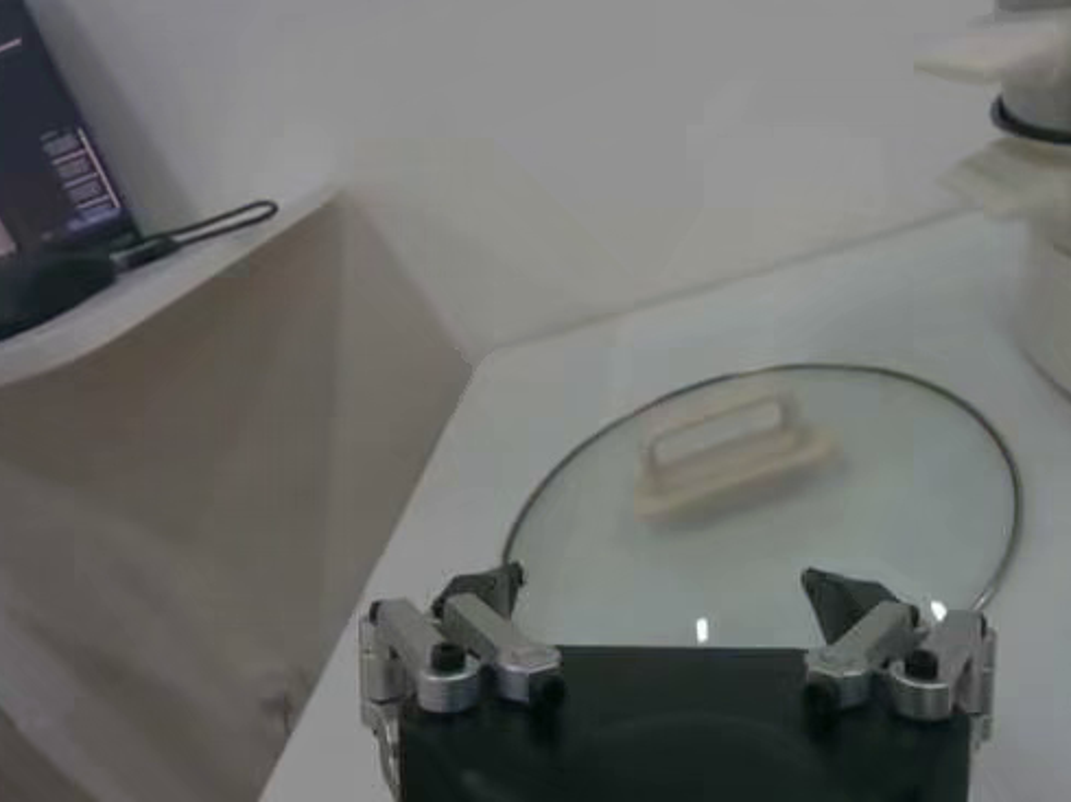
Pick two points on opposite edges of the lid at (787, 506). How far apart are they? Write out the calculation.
Real size ≈ 27.8 cm
Opposite edges: (527, 506), (1019, 506)
Size in pixels = 1019 - 527 = 492 px
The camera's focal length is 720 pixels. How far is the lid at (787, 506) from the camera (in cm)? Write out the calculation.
Distance = focal length × real size / size in pixels = 720 × 27.8 / 492 = 40.7 cm
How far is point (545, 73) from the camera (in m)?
0.608
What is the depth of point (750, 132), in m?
0.624
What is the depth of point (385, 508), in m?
0.832
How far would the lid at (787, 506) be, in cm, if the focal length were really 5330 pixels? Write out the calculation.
Distance = focal length × real size / size in pixels = 5330 × 27.8 / 492 = 301.2 cm
